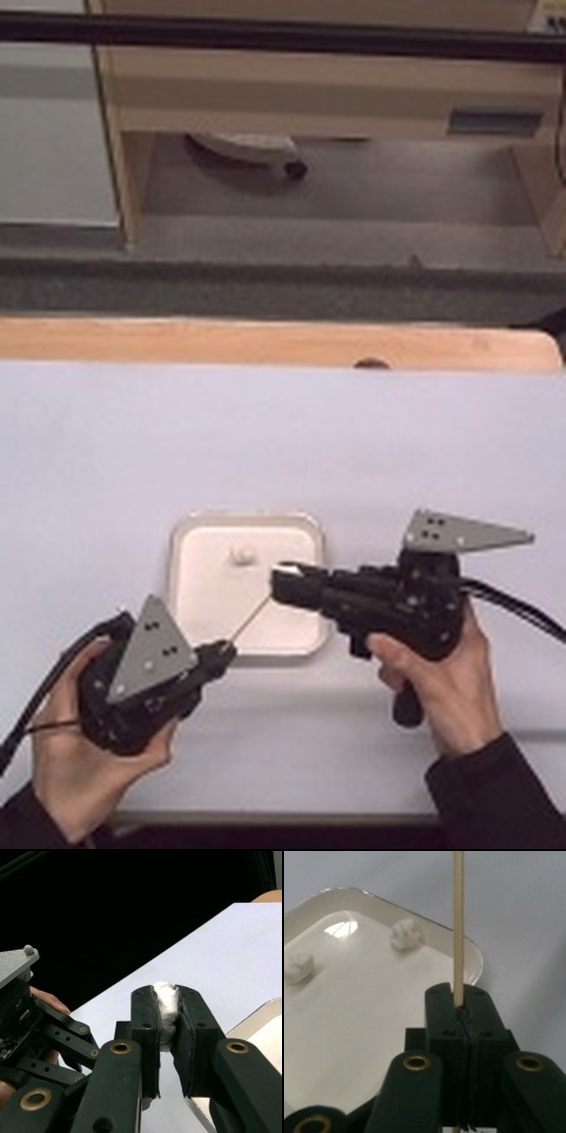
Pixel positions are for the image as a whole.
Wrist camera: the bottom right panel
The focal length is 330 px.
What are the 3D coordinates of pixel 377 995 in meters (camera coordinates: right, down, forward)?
(-0.030, 0.002, 0.209)

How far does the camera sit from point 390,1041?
188mm

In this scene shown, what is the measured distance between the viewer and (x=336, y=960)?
0.23m

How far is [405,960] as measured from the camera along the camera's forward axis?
0.23m

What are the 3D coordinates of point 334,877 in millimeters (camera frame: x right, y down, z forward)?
(-83, -105, 300)

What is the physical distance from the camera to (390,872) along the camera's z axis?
0.981ft

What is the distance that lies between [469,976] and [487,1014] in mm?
122

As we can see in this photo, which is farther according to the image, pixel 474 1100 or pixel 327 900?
pixel 327 900

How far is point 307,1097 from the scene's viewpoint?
0.17 meters

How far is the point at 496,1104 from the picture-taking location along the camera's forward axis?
0.255 feet

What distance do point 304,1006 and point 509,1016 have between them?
0.13 metres

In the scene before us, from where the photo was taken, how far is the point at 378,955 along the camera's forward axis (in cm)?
23.1

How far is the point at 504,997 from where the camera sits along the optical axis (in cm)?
20.4

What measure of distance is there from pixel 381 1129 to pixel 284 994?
18.2 centimetres

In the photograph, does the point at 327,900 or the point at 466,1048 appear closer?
the point at 466,1048

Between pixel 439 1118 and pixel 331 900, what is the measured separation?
0.766ft

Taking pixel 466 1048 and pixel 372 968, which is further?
pixel 372 968
